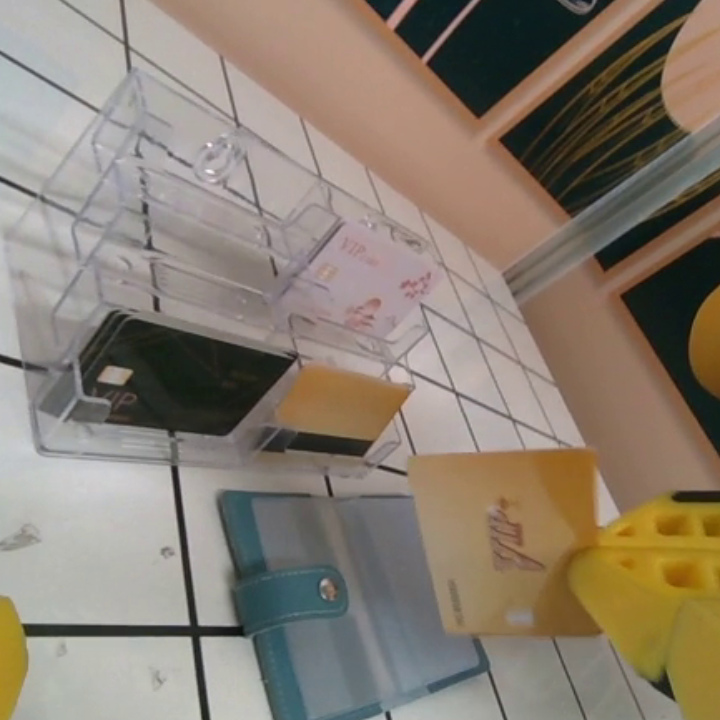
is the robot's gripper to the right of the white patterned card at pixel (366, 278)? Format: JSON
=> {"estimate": false}
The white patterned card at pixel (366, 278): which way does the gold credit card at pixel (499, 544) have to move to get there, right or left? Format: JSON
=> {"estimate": "left"}
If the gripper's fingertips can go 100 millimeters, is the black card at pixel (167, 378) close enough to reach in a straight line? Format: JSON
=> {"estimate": false}
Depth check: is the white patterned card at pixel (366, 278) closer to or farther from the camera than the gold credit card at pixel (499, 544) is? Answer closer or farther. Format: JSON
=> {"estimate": "farther"}
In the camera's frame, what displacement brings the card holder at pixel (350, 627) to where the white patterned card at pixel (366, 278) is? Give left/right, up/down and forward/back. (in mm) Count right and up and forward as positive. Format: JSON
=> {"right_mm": 9, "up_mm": 161, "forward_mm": 40}
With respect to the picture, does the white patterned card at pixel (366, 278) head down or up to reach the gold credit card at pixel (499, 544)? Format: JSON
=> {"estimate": "down"}
